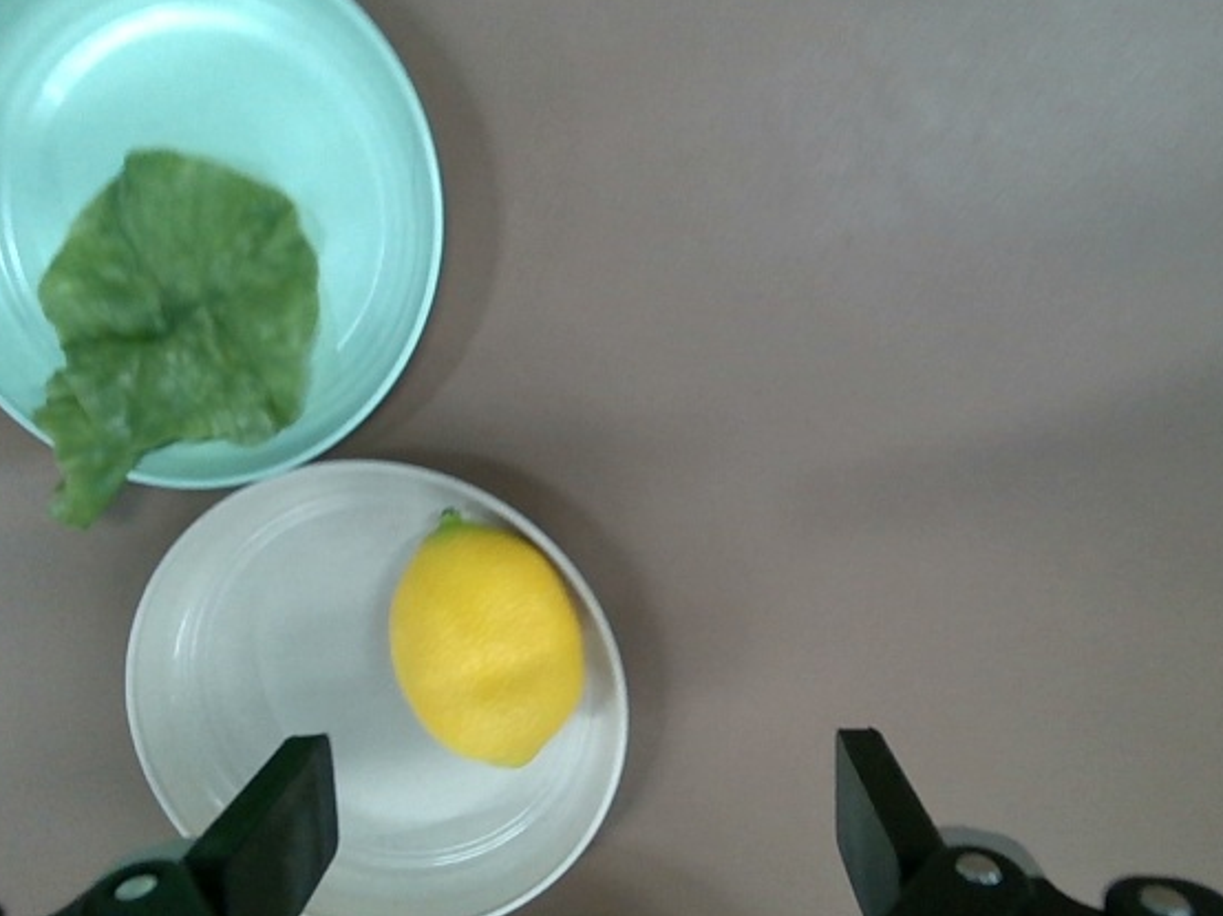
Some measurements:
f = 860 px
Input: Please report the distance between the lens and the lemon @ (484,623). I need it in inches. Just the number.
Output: 11.1
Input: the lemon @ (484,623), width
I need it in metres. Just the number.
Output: 0.068
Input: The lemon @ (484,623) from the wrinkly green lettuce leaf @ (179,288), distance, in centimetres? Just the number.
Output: 17.1
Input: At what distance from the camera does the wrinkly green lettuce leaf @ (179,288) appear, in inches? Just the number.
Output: 12.4
